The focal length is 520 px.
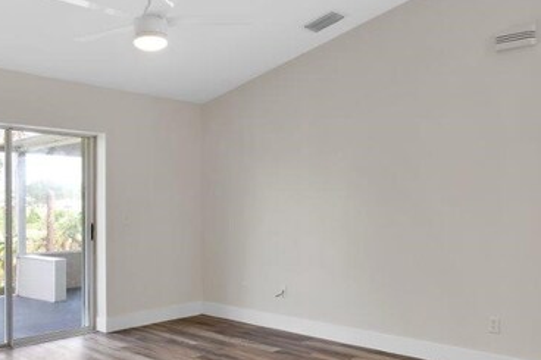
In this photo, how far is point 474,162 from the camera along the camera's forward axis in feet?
15.4

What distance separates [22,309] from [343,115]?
152 inches

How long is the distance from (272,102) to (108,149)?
194 cm

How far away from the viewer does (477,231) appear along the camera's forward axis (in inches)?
182

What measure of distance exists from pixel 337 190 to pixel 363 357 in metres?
1.66

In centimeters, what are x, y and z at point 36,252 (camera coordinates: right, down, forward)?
(-244, 75, 508)

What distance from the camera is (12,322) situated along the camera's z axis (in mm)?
4745

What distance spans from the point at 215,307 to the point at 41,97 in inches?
128

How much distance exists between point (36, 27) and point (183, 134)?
264cm

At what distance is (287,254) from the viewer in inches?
229

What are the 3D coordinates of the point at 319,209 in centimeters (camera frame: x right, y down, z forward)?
(50, 32, 559)

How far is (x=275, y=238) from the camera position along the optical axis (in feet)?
19.5

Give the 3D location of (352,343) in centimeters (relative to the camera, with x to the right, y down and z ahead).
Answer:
(79, 163, 524)

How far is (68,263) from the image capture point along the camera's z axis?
17.8 feet

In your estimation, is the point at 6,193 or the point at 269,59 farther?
the point at 269,59

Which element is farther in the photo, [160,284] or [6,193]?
[160,284]

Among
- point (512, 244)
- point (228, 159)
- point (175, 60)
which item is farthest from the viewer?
point (228, 159)

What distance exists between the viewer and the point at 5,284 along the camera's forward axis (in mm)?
4723

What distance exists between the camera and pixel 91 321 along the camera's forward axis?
5501 mm

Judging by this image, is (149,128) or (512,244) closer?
(512,244)

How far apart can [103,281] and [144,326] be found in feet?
2.44

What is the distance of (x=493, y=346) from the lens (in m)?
4.49

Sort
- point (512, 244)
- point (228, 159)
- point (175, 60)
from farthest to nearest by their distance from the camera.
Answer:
1. point (228, 159)
2. point (175, 60)
3. point (512, 244)
